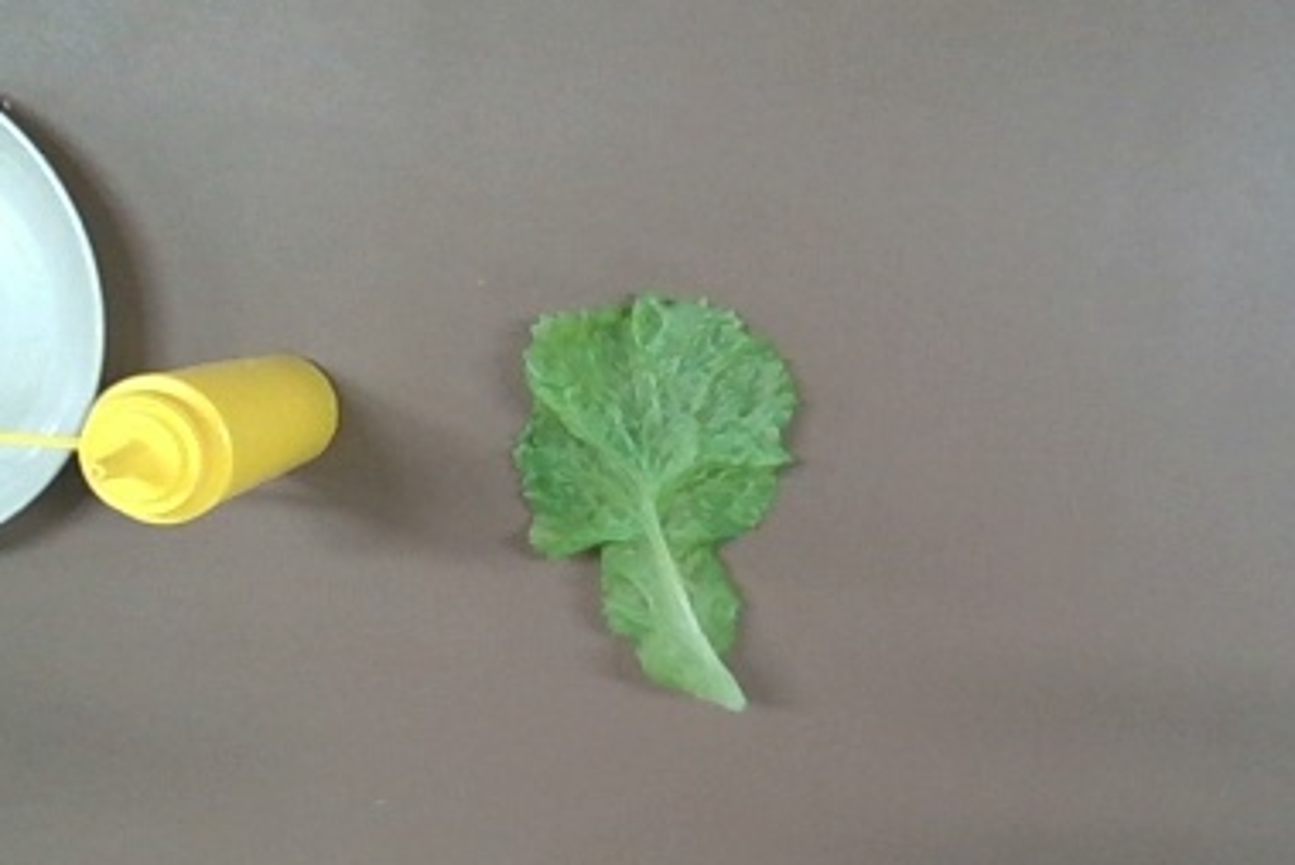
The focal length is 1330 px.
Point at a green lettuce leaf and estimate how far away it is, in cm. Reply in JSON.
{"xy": [664, 405], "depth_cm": 53.8}
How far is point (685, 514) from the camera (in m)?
0.547
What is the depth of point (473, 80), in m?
0.525
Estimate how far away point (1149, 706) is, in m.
0.582
